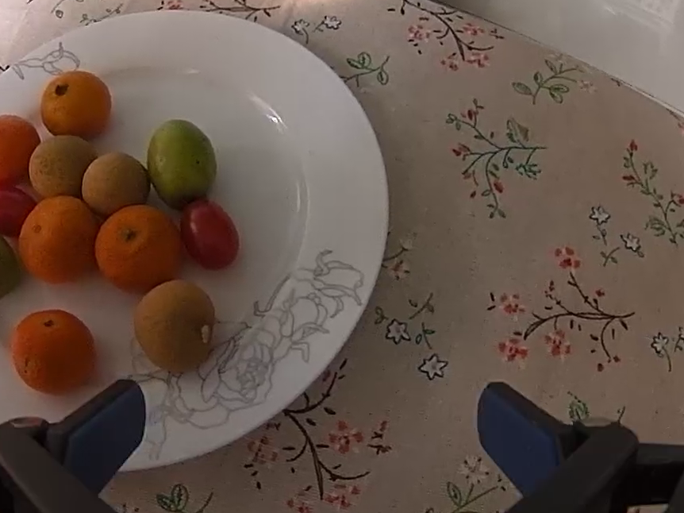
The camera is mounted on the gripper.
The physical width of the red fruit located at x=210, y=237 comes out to 1.9 centimetres.
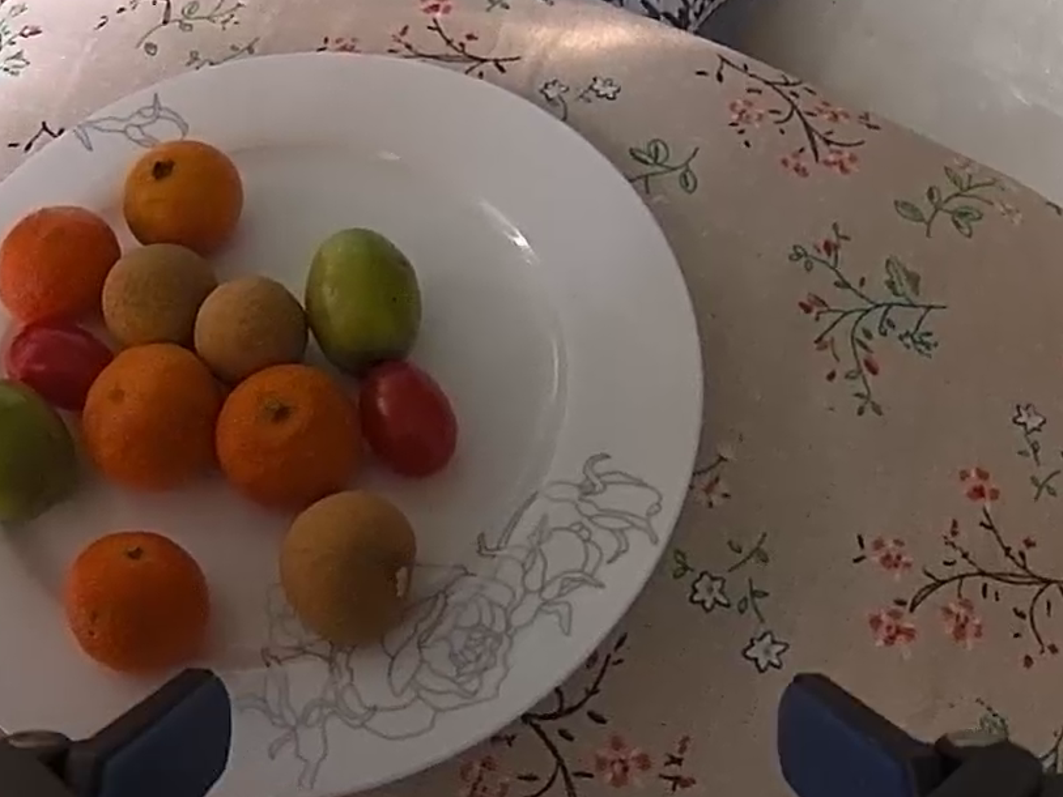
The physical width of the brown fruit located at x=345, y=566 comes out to 2.6 centimetres.
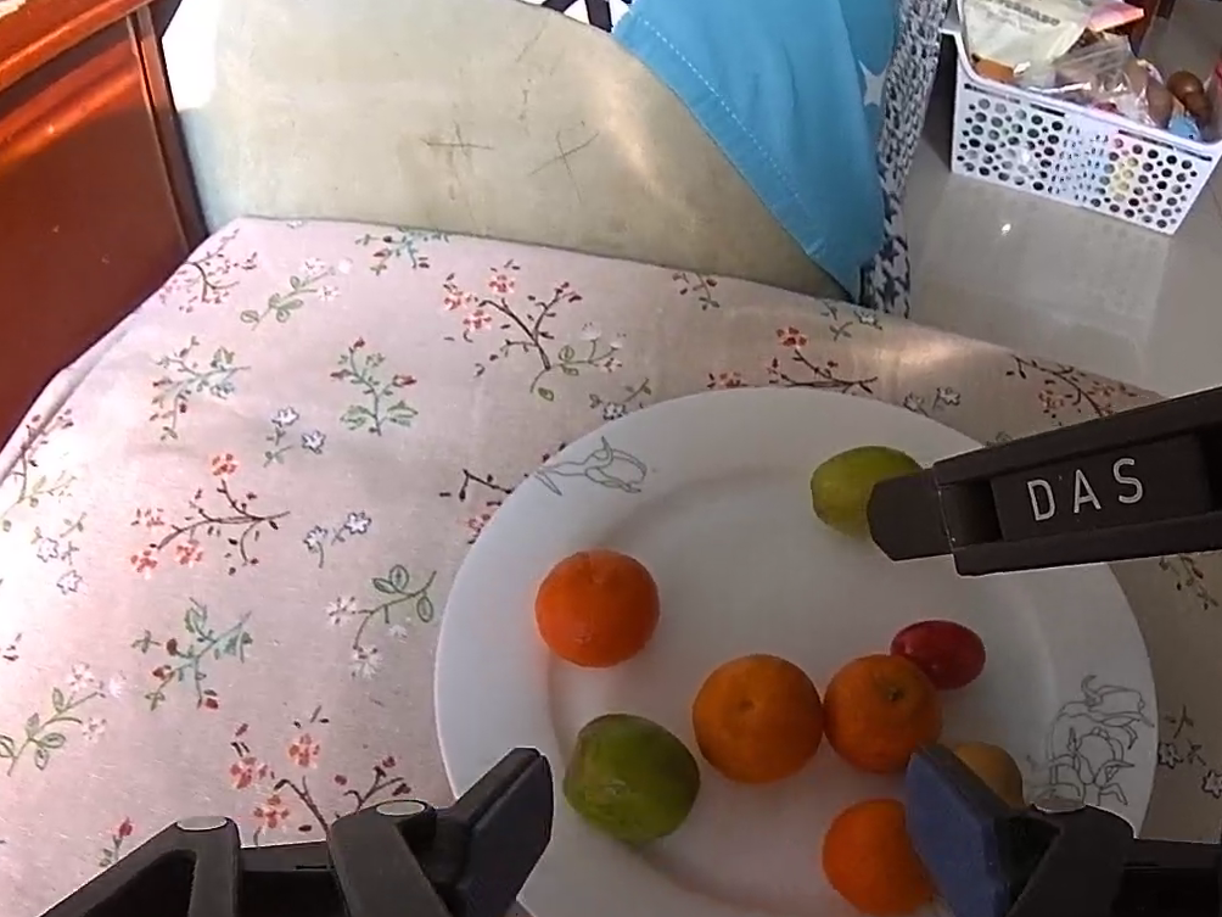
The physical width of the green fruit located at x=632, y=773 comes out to 3.1 centimetres.
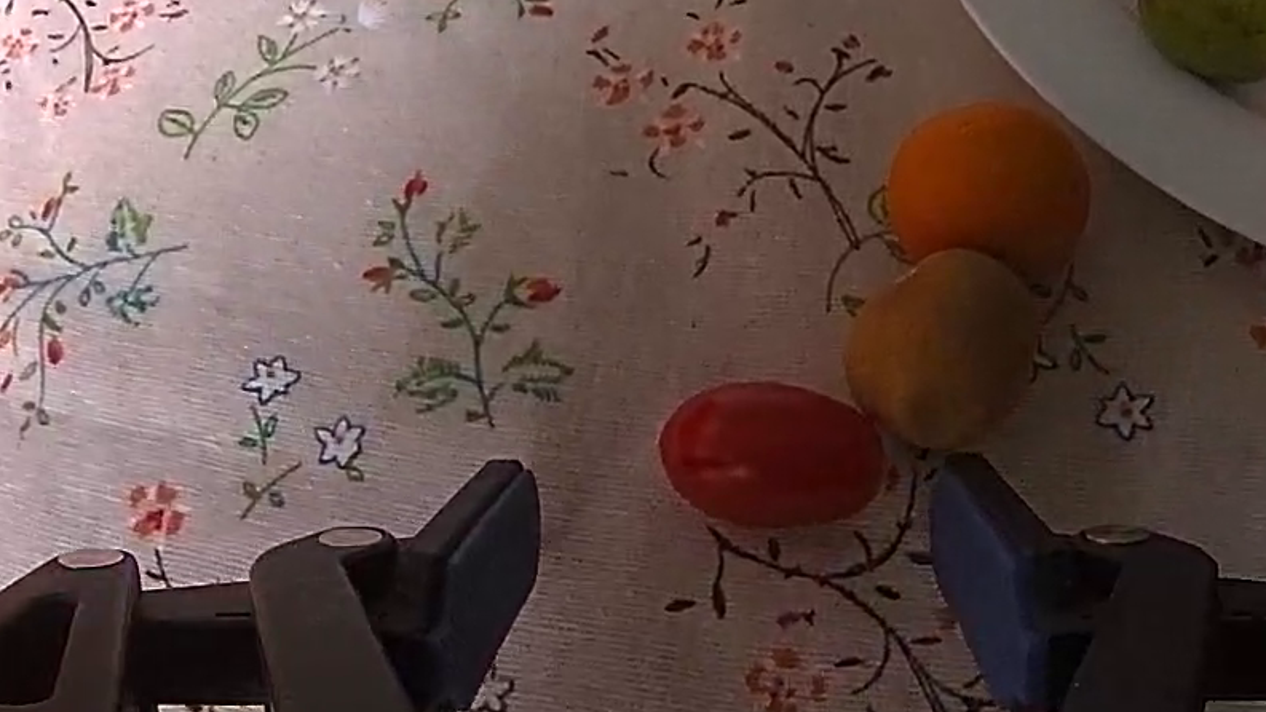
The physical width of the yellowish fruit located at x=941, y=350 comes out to 2.9 centimetres.
